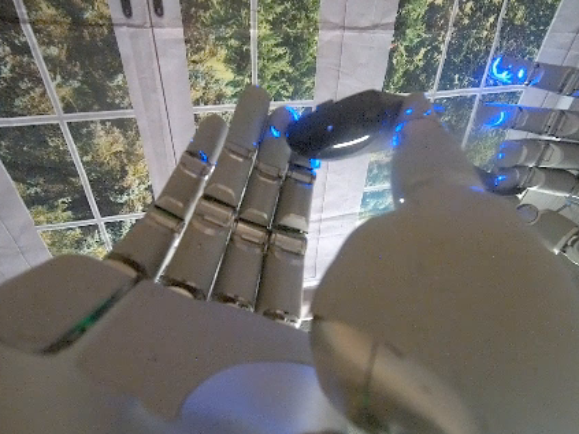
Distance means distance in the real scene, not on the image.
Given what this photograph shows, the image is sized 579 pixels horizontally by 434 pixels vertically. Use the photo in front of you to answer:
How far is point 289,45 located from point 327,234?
41.2 centimetres

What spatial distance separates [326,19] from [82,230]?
584 mm

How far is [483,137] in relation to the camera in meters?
0.787

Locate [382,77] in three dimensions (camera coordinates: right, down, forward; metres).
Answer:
(0.178, -0.249, 0.617)

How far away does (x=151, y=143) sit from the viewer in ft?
1.779

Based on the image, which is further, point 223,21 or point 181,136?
point 181,136

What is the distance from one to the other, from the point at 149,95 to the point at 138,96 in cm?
1.8

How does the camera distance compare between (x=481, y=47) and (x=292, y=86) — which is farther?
(x=481, y=47)

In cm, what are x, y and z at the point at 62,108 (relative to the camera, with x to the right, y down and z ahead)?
(-36.4, -15.9, 47.1)

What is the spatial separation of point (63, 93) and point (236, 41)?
11.09 inches

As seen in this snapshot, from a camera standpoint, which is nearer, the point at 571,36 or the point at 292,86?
the point at 292,86

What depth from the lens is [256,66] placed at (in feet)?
1.744

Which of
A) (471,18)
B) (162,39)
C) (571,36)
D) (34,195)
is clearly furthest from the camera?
(571,36)

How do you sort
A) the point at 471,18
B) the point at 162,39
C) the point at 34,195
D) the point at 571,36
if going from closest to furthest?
the point at 162,39, the point at 34,195, the point at 471,18, the point at 571,36

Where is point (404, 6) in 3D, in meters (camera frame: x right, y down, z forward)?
(0.199, -0.341, 0.564)

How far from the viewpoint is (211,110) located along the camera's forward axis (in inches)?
21.44

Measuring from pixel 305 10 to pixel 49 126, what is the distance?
1.483 feet

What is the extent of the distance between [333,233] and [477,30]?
47.8 cm

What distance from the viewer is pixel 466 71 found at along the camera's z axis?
0.676m

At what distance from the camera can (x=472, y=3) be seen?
1.988 ft

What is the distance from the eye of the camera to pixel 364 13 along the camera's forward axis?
54.5 centimetres

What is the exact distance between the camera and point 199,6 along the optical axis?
461 millimetres

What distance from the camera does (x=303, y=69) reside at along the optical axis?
1.830ft
